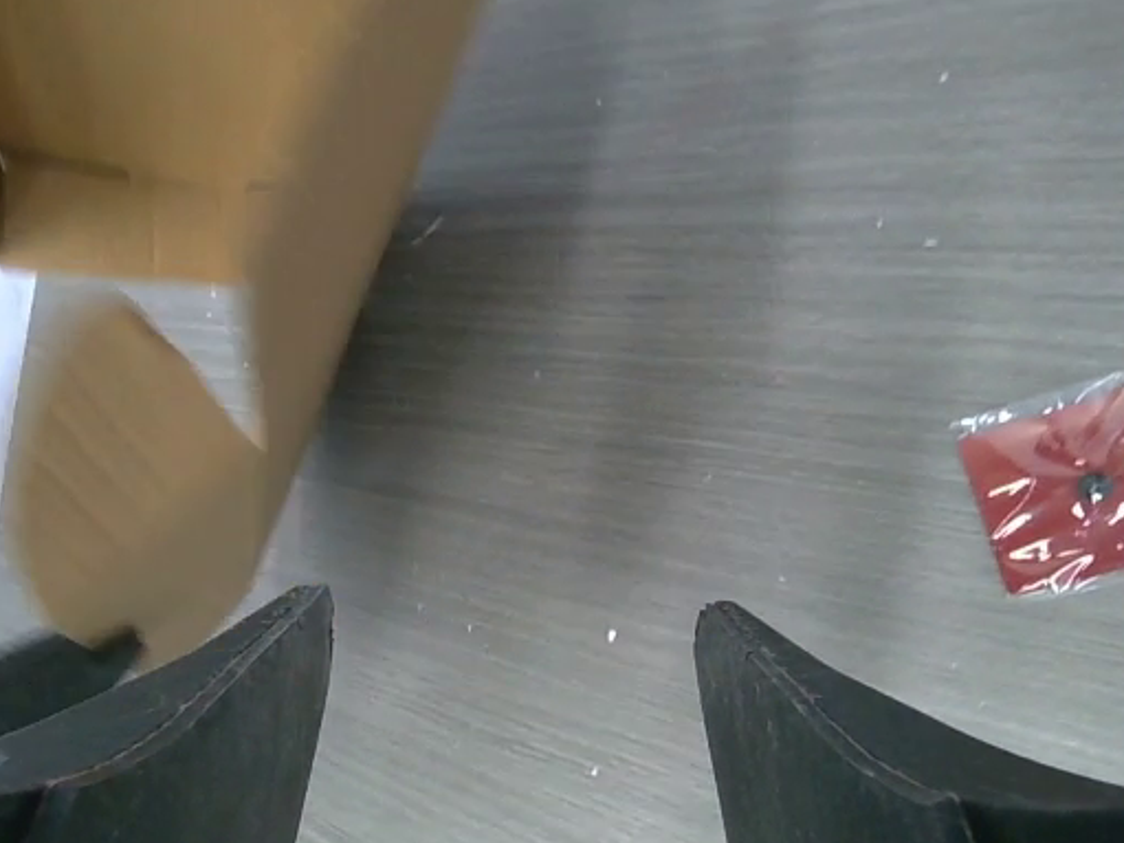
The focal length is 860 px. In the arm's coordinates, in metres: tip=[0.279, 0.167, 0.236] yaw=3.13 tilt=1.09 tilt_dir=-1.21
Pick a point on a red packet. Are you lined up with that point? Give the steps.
Red packet: pixel (1098, 478)
Spot straight below the gripper: (848, 608)
Offset right in the image ≈ 0.084 m
Offset up in the image ≈ 0.045 m
Image right, in the arm's axes = (cos(yaw), sin(yaw)) = (cos(3.13), sin(3.13)) = (-1.000, 0.012)
Image up, in the arm's axes = (-sin(yaw), cos(yaw)) = (-0.012, -1.000)
Move = offset right × image right + offset up × image up = 0.084 × (-1.000, 0.012) + 0.045 × (-0.012, -1.000) = (-0.085, -0.044) m
Target = tip + move = (0.279, 0.167) + (-0.085, -0.044) = (0.194, 0.123) m
Length of the move = √((-0.085)² + (-0.044)²) = 0.096 m
Lined up (within 0.02 m)? 0.096 ≥ 0.02, so no
